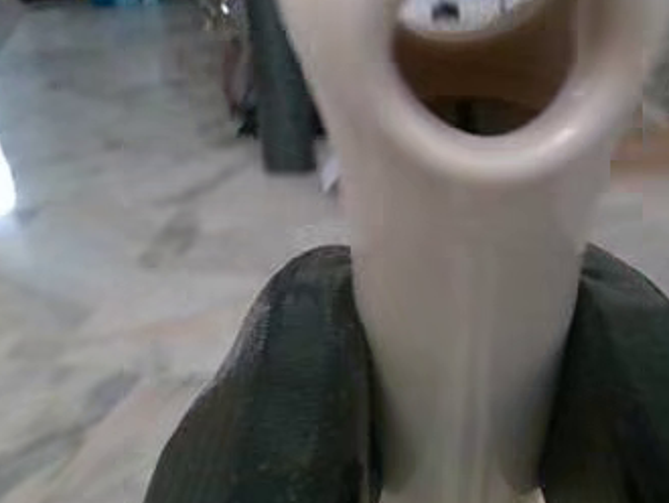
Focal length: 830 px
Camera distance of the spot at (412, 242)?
6.6 cm
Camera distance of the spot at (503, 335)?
7.1 cm
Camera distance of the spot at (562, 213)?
6.5 cm
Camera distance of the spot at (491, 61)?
6.7 cm
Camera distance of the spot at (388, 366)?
7.8 cm
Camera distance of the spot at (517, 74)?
6.6 cm
